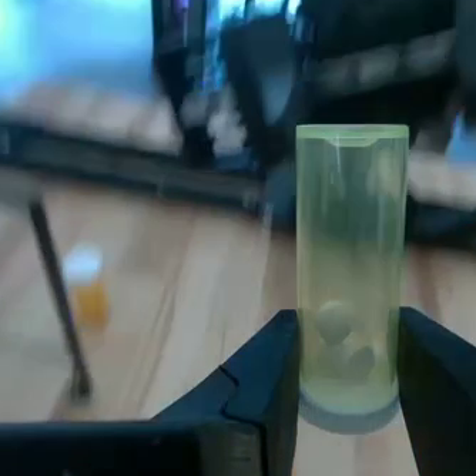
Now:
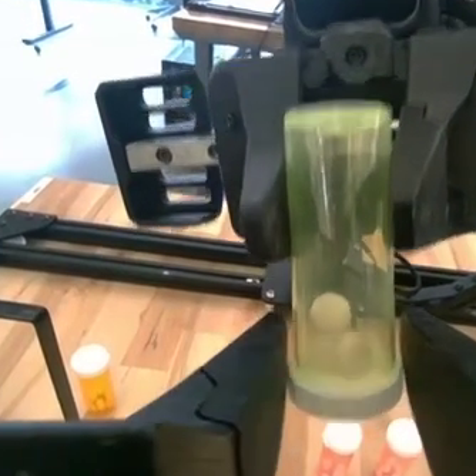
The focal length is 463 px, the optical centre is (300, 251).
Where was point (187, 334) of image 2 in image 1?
[182, 246]
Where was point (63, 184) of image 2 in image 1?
[51, 88]
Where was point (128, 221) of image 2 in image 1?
[122, 128]
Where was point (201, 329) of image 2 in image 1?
[197, 242]
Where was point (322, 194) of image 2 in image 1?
moved
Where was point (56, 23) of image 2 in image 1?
out of view
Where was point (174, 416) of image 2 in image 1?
on the gripper
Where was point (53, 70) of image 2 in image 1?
out of view
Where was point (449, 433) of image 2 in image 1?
on the gripper
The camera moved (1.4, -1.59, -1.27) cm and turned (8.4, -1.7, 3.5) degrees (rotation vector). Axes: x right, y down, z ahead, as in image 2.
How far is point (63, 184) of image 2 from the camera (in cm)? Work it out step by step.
Same point in image 1: (51, 88)
Lens distortion: small
With the camera's turn undone = (51, 88) rotated by (-8.4, 1.7, -3.5) degrees = (70, 177)
Shift in x = 70 - 63 = 7 px, too small to triangulate
Estimated depth ≈ 64.1 cm
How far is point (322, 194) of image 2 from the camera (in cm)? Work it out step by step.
Same point in image 1: it moved, so can't triangulate
Estimated depth ≈ 9.4 cm
